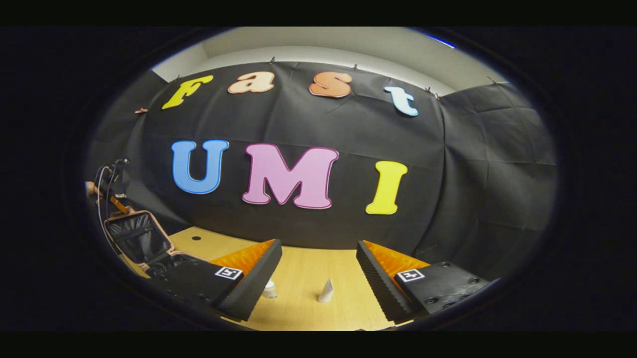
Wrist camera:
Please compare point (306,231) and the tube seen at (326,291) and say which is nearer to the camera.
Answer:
the tube seen at (326,291)
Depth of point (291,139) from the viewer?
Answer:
roughly 53.3 cm
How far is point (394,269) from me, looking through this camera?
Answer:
roughly 8.0 cm
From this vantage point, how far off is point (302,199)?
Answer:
roughly 58.7 cm
